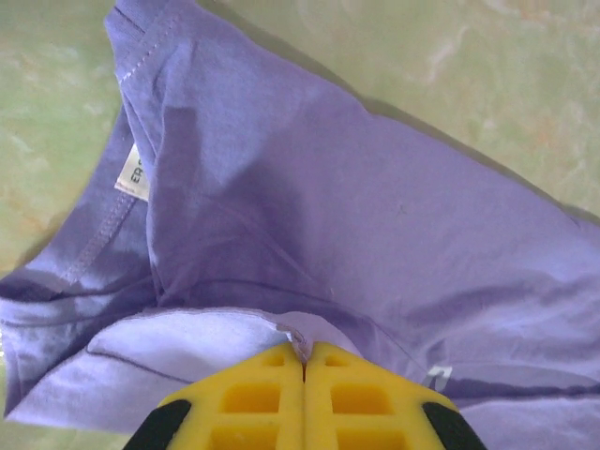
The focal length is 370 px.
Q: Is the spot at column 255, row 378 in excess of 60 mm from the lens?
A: Yes
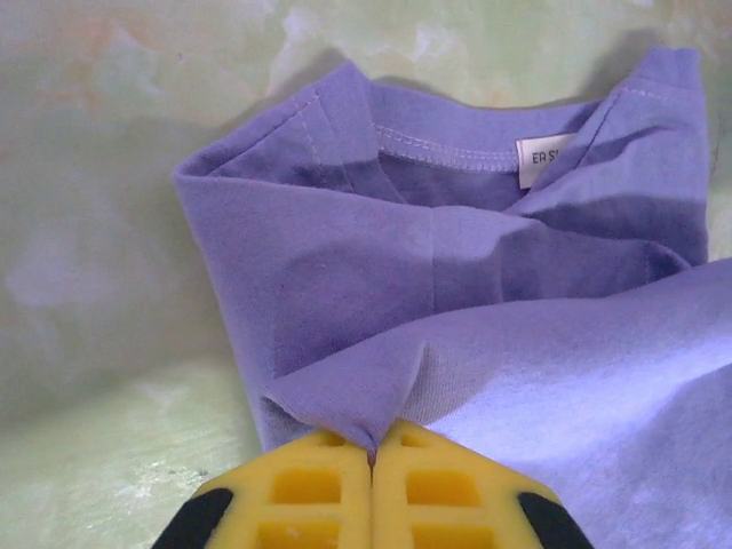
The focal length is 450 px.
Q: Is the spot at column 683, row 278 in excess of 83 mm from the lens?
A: Yes
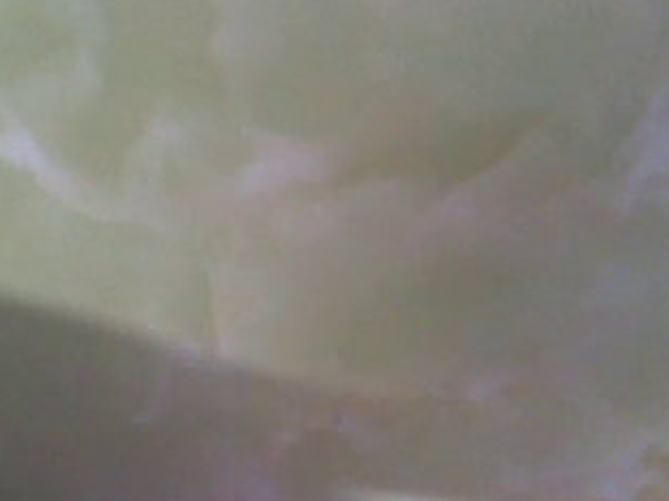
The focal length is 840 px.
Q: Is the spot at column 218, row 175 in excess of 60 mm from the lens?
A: Yes
